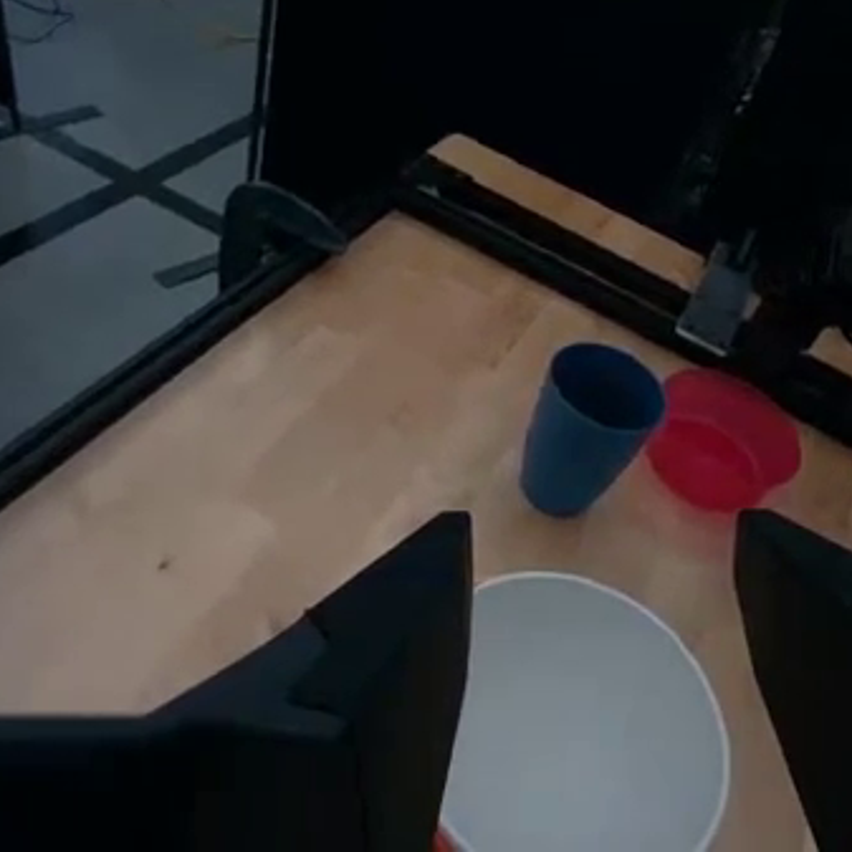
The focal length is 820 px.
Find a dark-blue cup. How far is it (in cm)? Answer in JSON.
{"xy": [595, 456], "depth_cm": 51.8}
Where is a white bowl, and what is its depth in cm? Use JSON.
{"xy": [595, 754], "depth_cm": 38.5}
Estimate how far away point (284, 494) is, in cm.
51.7
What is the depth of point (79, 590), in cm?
43.4
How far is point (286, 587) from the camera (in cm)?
47.2
